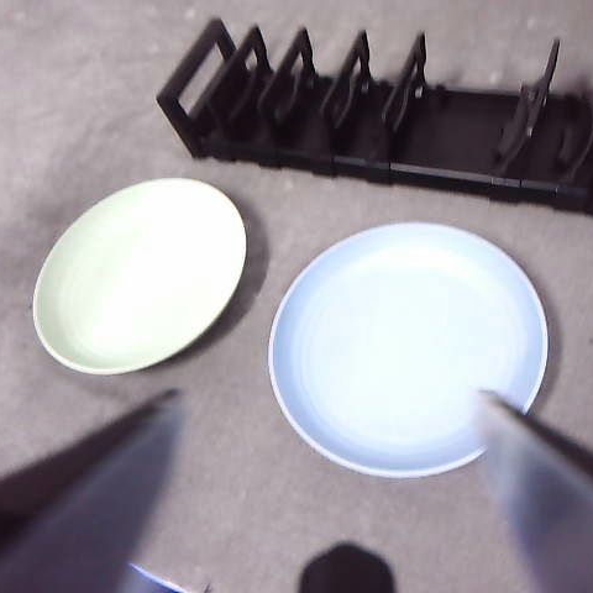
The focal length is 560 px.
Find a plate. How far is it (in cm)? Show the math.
Location: (413, 315)
Endpoints: (306, 440), (506, 254)
Size in pixels = √((506 - 306)² + (440 - 254)²) = 273 px
Actual size ≈ 20.0 cm
Distance = focal length × actual size / size in pixels = 560 × 20.0 / 273 = 41.0 cm
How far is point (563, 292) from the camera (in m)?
0.417
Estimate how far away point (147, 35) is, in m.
0.713
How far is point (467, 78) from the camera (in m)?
0.547
